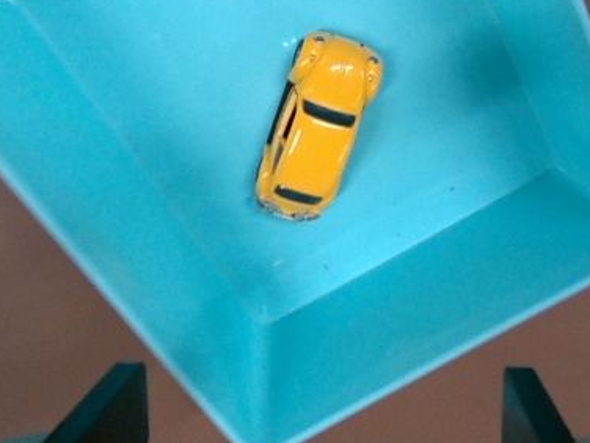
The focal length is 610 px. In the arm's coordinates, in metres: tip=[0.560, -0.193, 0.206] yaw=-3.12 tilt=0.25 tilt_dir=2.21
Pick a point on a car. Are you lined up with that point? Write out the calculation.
Car: pixel (316, 124)
Where the gripper would land: (299, 170)
Offset right in the picture: about 0.011 m
Offset up in the picture: about 0.025 m
Picture right, in the arm's axes = (cos(yaw), sin(yaw)) = (cos(-3.12), sin(-3.12)) = (-1.000, -0.022)
Picture up, in the arm's axes = (-sin(yaw), cos(yaw)) = (0.022, -1.000)
Move = offset right * picture right + offset up * picture up = 0.011 * (-1.000, -0.022) + 0.025 * (0.022, -1.000) = (-0.010, -0.025) m
Goal = tip + move = (0.560, -0.193) + (-0.010, -0.025) = (0.550, -0.218) m
Length of the move = sqrt((-0.010)^2 + (-0.025)^2) = 0.027 m
Lined up (within 0.02 m)? 0.027 >= 0.02, so no
